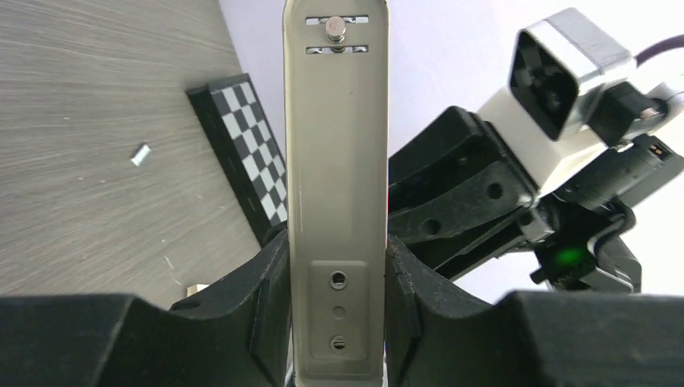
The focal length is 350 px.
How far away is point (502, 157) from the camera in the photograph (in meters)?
0.168

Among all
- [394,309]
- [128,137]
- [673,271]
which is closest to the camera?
[394,309]

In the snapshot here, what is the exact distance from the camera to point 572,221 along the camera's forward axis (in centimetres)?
22.7

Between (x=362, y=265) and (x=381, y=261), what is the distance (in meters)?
0.012

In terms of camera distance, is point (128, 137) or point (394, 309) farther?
point (128, 137)

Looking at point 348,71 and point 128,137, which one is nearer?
point 348,71

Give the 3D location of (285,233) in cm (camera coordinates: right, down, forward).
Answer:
(-2.1, 1.4, 13.4)

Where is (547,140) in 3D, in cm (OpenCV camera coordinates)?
(9.8, -2.6, 16.5)

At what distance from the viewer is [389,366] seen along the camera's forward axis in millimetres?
101

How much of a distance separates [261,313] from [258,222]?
0.513m

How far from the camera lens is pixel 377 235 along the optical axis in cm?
12.5

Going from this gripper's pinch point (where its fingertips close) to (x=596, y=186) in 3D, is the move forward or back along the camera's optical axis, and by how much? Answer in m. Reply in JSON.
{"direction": "forward", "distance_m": 0.056}

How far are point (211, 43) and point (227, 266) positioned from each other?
395 mm

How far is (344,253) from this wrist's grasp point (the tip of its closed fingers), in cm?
2.4

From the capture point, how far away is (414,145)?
185 mm

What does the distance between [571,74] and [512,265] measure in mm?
689

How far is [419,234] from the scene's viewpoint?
0.168 m

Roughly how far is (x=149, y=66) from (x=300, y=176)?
16.71 inches

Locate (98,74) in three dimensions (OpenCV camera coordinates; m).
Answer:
(-0.256, -0.128, 0.364)

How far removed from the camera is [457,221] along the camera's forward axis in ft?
0.537

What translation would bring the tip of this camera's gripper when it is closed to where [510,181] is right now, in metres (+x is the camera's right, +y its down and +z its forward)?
(0.079, -0.025, 0.008)

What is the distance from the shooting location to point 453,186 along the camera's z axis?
0.183 meters

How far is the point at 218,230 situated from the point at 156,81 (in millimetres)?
214

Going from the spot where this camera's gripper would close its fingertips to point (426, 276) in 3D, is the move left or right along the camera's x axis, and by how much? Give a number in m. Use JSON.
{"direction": "right", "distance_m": 0.025}

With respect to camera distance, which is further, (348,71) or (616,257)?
(616,257)

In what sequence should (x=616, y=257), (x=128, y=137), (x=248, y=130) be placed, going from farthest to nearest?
(x=248, y=130) > (x=128, y=137) > (x=616, y=257)

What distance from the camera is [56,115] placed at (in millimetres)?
310
